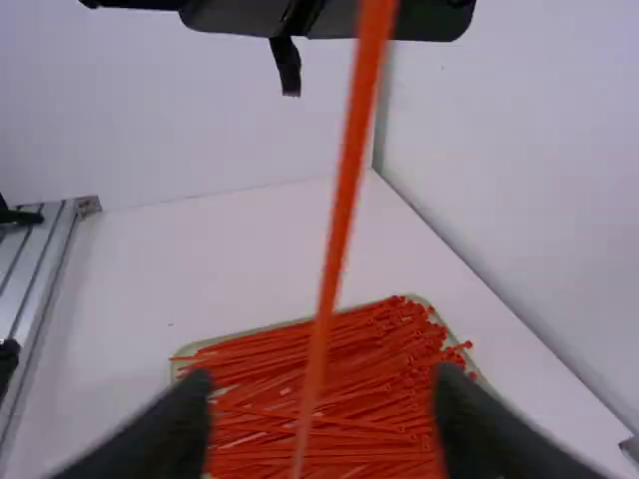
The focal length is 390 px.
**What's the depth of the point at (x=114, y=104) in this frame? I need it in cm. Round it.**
71 centimetres.

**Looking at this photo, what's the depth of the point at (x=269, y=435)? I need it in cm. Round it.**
43 centimetres.

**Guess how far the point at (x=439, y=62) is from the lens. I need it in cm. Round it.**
69 centimetres.

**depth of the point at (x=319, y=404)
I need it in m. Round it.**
0.45 metres.

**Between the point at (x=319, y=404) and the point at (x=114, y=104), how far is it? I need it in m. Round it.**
0.63 metres.

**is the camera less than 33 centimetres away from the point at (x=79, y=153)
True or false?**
False.

